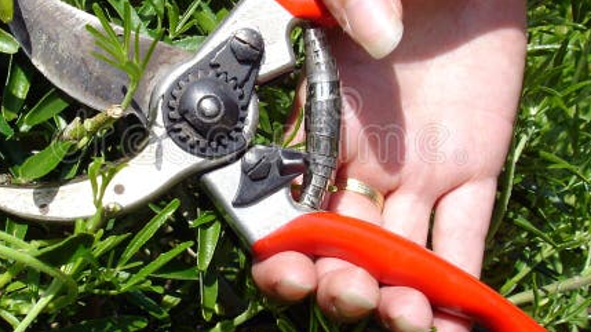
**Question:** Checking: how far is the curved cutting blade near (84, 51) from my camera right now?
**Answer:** 17.8 inches

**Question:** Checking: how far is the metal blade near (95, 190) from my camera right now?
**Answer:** 16.1 inches

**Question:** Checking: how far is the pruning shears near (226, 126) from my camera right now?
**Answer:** 18.6 inches

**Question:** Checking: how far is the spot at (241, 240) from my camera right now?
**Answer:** 18.6 inches

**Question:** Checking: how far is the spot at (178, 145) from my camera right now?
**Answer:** 18.4 inches

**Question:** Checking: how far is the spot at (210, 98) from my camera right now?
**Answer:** 18.4 inches

